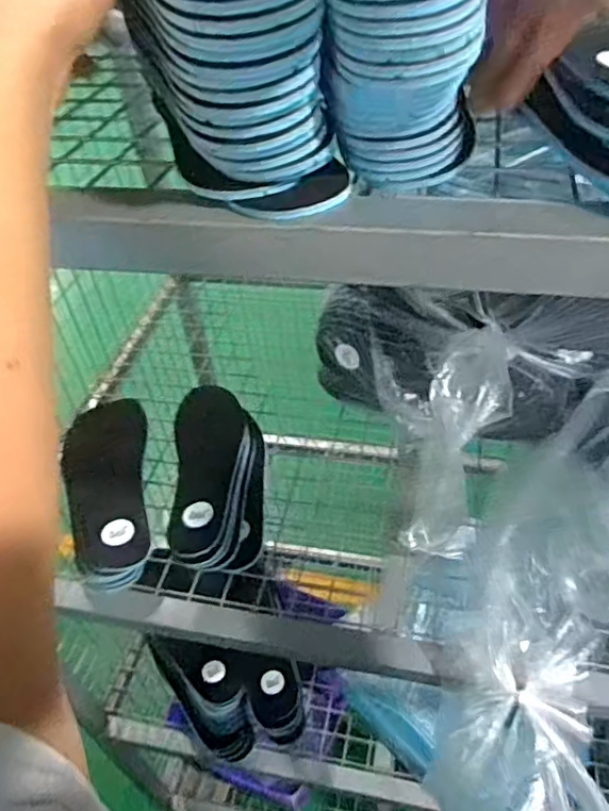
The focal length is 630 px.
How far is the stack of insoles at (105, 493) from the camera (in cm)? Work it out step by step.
Edge pixels: (104, 402), (110, 589)
Real span ≈ 17.7 cm
Span in pixels = √((110 − 104)² + (589 − 402)²) = 187 px
Depth = focal length × real span / span in pixels = 630 × 17.7 / 187 = 59.6 cm
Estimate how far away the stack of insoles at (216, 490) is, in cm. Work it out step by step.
Edge pixels: (221, 386), (209, 570)
Real span ≈ 17.8 cm
Span in pixels = √((221 − 209)² + (570 − 386)²) = 184 px
Depth = focal length × real span / span in pixels = 630 × 17.8 / 184 = 60.9 cm
